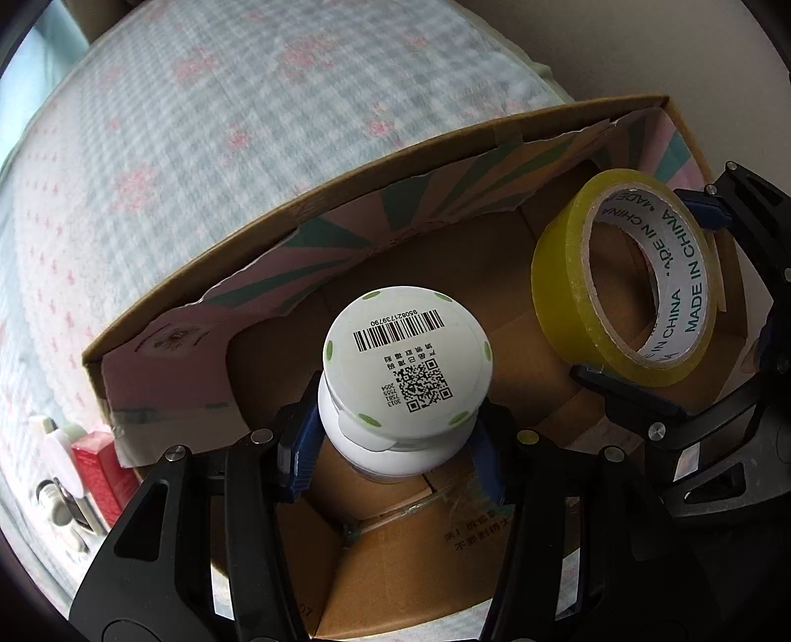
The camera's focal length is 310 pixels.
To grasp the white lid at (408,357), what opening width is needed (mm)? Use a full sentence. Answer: Width-wise, the white lid at (408,357) comes in at 38 millimeters.
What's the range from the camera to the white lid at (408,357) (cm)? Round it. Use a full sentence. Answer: The camera is separated from the white lid at (408,357) by 7 centimeters.
